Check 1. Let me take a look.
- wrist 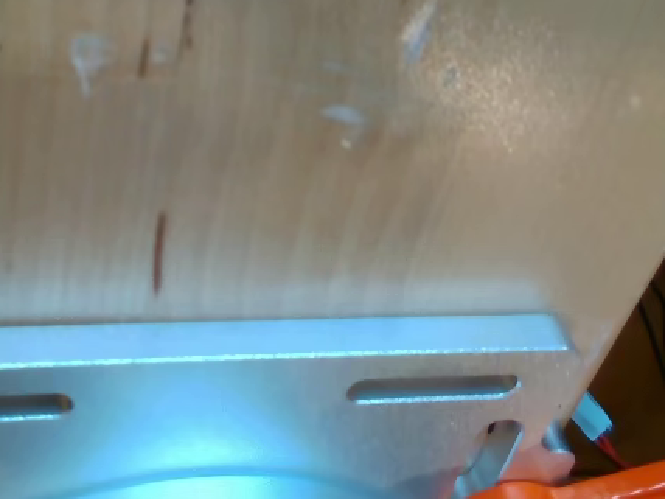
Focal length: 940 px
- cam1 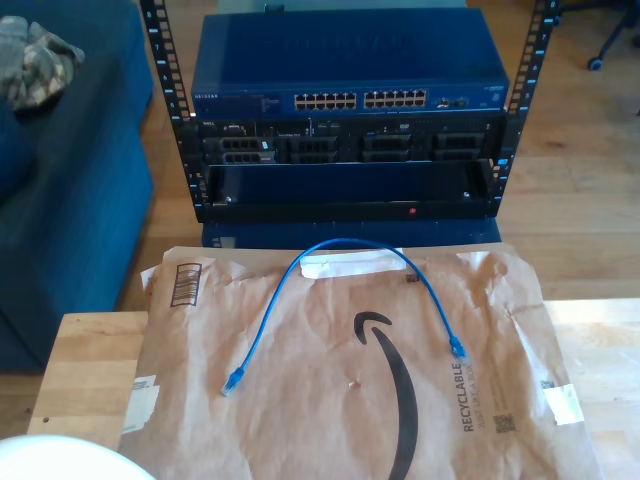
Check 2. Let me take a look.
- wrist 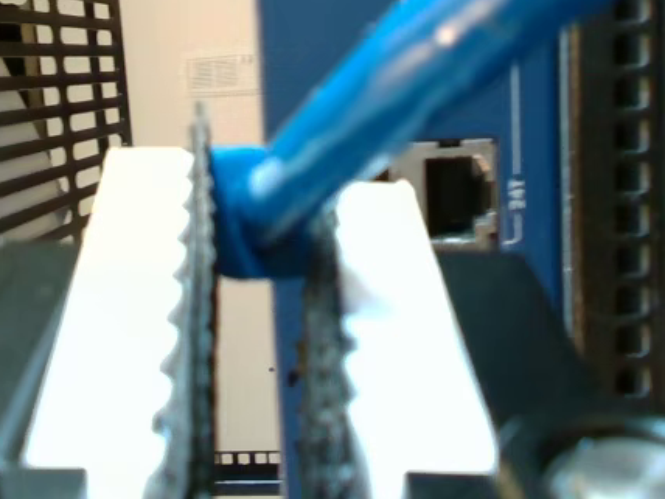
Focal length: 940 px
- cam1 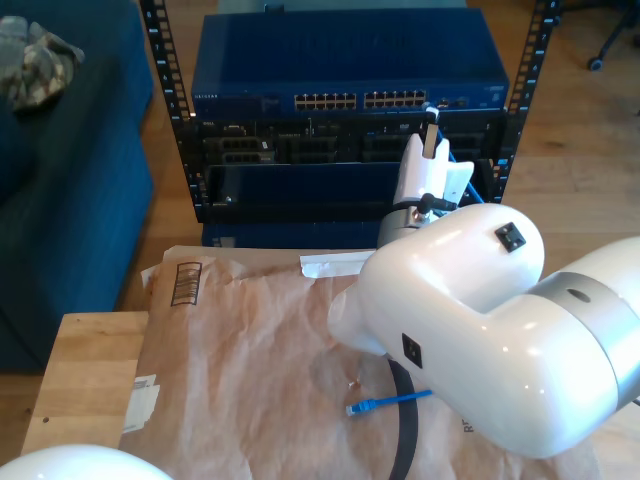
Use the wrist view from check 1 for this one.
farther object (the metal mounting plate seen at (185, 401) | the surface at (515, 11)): the metal mounting plate seen at (185, 401)
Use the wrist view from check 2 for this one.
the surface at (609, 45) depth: 13.2 centimeters
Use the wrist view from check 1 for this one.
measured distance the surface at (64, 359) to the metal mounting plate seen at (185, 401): 2.3 centimeters
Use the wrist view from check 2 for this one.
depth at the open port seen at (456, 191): 14.3 centimeters
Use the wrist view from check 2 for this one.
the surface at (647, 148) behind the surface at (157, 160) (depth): 2.5 centimeters
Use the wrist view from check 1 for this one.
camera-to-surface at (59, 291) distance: 14.5 centimeters
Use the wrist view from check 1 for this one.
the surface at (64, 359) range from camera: 14.6 centimeters
